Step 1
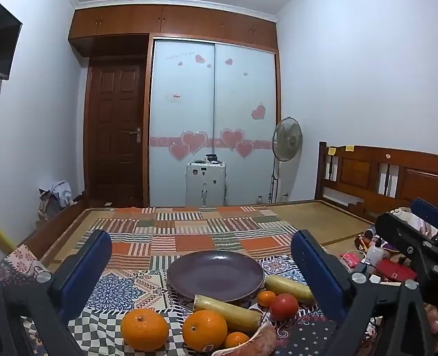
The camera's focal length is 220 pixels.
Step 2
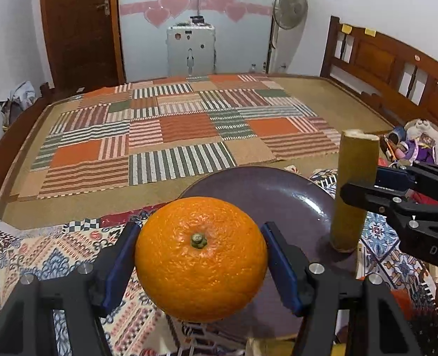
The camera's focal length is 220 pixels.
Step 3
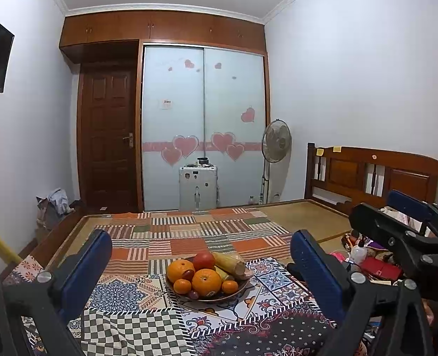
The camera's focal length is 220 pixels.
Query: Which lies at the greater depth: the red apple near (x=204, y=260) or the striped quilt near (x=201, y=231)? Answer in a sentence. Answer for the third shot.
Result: The striped quilt sits farther back.
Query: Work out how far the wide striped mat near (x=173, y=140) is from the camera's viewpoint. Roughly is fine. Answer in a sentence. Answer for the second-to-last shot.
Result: It's roughly 2 feet from the lens.
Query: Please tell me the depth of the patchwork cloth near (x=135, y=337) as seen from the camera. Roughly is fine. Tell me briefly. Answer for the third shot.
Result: Depth: 1 foot.
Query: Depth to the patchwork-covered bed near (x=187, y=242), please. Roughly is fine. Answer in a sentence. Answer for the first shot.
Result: That's 3 feet.
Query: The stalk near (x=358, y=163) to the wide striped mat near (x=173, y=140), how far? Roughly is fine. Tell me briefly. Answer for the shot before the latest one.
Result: Around 2 feet, point to point.
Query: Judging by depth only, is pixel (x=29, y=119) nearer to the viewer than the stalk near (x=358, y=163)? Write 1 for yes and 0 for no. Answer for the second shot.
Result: 0
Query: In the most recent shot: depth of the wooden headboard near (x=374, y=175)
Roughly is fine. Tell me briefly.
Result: Around 4 feet.
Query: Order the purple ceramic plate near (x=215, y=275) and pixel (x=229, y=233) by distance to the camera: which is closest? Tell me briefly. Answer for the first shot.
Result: The purple ceramic plate near (x=215, y=275), it seems.
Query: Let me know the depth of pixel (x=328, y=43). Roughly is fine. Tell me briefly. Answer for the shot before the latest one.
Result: Looks like 4 feet.
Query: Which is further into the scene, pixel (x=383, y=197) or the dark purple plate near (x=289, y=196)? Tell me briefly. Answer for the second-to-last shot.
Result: Looks like the dark purple plate near (x=289, y=196).
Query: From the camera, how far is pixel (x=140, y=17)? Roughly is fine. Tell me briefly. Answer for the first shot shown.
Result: 6 feet.
